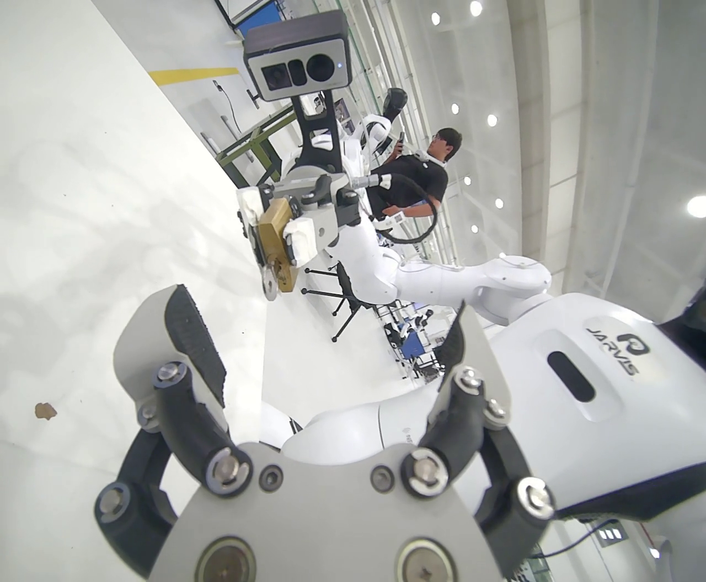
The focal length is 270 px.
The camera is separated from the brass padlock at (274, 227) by 12.9 cm.
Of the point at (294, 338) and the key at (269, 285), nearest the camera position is the key at (269, 285).
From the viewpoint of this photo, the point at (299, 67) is 16.1 cm away.
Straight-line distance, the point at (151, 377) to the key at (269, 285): 7.6 cm.
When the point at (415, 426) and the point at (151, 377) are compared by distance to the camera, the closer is the point at (151, 377).
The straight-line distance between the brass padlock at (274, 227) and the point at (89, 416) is 21.6 cm.
